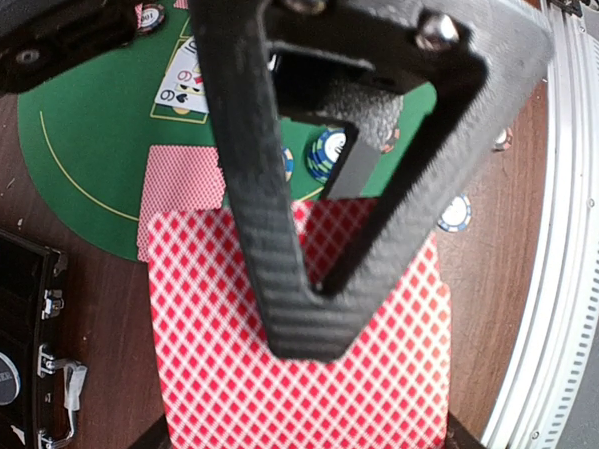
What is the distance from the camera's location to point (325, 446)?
0.062 m

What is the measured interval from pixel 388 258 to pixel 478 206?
0.279 meters

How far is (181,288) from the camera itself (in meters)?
0.065

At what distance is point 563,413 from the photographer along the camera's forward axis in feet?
0.872

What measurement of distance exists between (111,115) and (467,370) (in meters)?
0.421

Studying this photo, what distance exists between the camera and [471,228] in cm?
28.5

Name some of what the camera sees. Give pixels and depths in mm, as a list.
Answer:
- black case [22, 288]: 235 mm
- face-up card [182, 83]: 285 mm

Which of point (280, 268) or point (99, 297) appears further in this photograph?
point (99, 297)

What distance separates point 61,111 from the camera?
28.0cm

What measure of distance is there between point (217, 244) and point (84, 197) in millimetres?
279

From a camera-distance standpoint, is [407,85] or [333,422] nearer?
[333,422]

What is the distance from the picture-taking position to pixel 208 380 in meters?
0.063

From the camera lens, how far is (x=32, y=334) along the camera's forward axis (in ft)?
0.719

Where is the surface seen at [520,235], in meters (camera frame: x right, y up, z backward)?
(0.220, -0.009, -0.286)

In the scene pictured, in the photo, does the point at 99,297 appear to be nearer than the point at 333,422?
No

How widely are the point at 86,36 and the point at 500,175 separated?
339 millimetres

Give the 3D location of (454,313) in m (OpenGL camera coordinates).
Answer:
(0.141, -0.080, -0.277)

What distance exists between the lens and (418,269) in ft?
0.215
